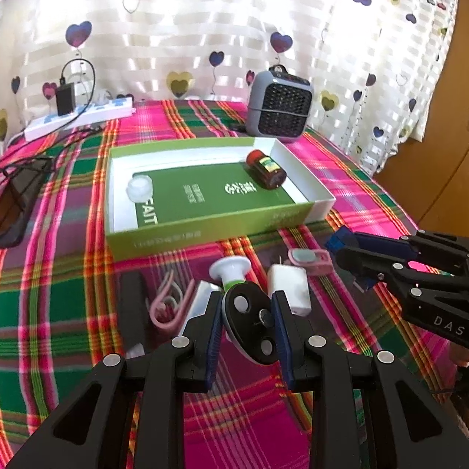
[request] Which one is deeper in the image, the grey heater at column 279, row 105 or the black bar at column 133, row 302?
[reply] The grey heater is deeper.
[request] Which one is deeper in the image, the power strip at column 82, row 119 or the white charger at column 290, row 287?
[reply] The power strip is deeper.
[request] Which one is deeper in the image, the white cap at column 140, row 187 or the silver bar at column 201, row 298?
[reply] The white cap is deeper.
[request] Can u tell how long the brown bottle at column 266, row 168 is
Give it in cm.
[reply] I make the brown bottle at column 266, row 168 about 6.0 centimetres.
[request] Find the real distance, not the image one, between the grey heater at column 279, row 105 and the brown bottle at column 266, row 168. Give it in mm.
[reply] It comes to 161 millimetres.
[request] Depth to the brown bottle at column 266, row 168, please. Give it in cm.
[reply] Around 26.8 centimetres.
